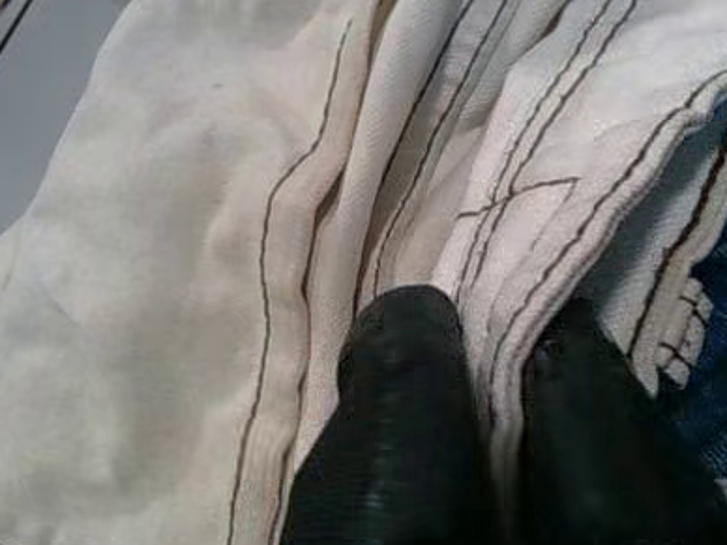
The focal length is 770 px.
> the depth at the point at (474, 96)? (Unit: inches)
4.9 in
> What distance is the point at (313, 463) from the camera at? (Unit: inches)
2.6 in
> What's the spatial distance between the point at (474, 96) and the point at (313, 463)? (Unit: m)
0.077 m
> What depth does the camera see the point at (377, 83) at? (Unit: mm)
129 mm
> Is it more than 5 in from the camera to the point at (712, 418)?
no
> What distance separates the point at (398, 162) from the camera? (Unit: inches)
5.0 in
